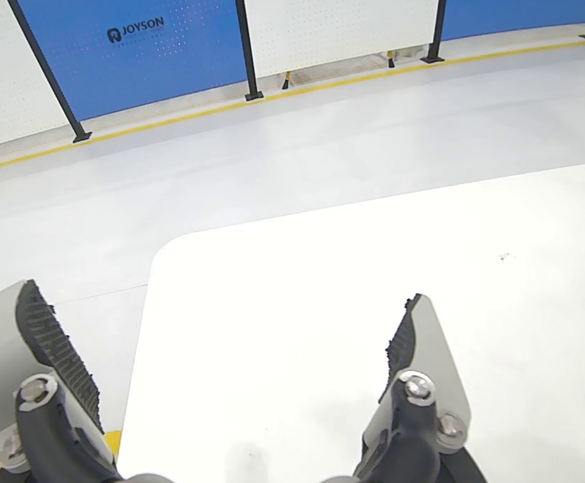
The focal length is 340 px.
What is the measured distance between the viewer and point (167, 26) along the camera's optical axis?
2.337m

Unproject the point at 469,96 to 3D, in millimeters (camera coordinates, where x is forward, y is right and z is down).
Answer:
(2385, 1120, -911)

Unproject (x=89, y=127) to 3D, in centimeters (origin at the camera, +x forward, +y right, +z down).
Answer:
(264.5, -164.5, -94.7)

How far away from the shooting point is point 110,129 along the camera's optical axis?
2.641 meters

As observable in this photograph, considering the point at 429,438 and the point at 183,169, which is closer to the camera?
the point at 429,438

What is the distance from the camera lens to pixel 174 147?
2.279 metres

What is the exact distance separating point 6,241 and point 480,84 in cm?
314.8

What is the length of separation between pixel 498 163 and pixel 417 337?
196.1cm

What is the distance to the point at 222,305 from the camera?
0.348m

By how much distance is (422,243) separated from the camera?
15.59 inches

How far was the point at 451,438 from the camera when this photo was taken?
7.9 centimetres

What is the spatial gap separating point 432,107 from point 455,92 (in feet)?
0.992

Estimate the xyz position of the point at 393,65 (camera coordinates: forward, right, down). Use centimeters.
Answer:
(295.5, 79.6, -138.6)

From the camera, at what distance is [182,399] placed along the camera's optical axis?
27.0cm

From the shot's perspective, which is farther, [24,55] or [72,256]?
[24,55]

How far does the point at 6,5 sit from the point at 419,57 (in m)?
3.035

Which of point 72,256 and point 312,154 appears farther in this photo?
point 312,154

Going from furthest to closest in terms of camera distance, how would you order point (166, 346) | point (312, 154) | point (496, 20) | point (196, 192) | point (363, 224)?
point (496, 20)
point (312, 154)
point (196, 192)
point (363, 224)
point (166, 346)

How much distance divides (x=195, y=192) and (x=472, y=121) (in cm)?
162.8

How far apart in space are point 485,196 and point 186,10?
2551mm

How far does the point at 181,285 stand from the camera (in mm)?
374

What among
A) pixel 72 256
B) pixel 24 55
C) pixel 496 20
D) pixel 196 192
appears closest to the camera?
pixel 72 256

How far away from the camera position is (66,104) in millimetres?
2454
